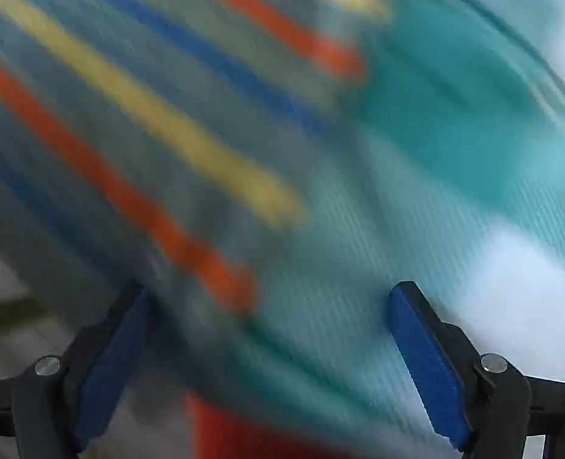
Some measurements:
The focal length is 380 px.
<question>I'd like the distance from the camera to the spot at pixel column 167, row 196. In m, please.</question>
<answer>0.115 m</answer>
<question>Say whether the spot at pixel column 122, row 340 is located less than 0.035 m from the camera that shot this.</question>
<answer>No</answer>
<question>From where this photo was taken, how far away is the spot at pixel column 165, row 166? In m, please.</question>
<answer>0.115 m</answer>
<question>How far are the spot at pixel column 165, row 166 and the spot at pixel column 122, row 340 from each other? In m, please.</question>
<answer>0.056 m</answer>
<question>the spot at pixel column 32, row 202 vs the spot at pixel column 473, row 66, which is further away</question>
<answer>The spot at pixel column 473, row 66</answer>
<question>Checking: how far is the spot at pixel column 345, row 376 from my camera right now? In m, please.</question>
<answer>0.113 m</answer>
